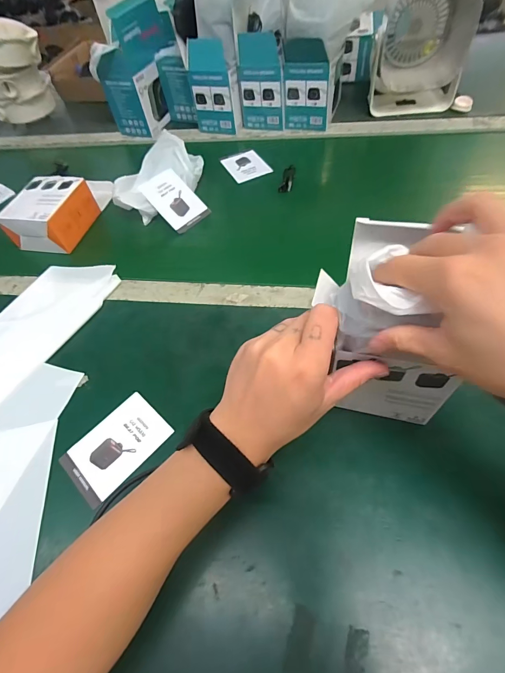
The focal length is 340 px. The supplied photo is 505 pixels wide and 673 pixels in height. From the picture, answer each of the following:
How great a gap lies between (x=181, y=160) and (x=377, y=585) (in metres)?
0.621

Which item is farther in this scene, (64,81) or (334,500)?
(64,81)

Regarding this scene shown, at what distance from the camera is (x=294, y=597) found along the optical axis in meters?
0.268

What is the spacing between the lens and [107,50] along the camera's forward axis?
0.635m

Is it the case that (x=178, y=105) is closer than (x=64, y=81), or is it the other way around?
(x=178, y=105)

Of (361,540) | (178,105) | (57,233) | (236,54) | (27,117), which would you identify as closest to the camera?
(361,540)

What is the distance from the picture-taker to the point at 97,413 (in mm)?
380

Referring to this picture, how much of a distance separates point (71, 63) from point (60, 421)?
1.001m

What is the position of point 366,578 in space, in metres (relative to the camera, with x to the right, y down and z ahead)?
(0.089, 0.190, 0.267)

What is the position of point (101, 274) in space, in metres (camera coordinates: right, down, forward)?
(-0.223, -0.092, 0.504)

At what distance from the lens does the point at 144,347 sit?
0.420 meters

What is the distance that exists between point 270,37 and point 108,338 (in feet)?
1.918

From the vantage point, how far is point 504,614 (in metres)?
0.252

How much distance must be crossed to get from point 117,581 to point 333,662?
0.165 m

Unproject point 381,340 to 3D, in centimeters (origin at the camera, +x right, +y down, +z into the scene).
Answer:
(8.5, 0.2, 22.4)

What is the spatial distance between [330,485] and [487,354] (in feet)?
0.628

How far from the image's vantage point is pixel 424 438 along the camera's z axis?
32.7 cm

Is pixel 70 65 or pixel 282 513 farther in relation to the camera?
pixel 70 65

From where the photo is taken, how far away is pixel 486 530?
283mm

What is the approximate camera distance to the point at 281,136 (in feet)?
2.338

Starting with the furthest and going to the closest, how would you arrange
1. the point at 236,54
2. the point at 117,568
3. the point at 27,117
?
1. the point at 27,117
2. the point at 236,54
3. the point at 117,568

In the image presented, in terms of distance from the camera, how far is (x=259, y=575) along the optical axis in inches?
10.93

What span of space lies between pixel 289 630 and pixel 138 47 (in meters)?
0.902
